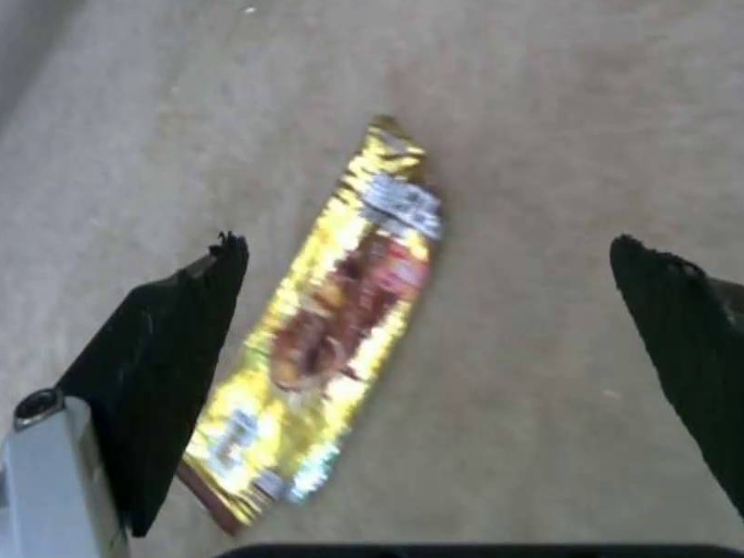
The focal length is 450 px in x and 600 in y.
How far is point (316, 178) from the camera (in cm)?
29.5
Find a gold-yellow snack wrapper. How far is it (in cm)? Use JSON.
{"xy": [330, 317], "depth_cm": 25.8}
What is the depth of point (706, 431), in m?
0.09
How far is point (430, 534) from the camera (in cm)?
23.8
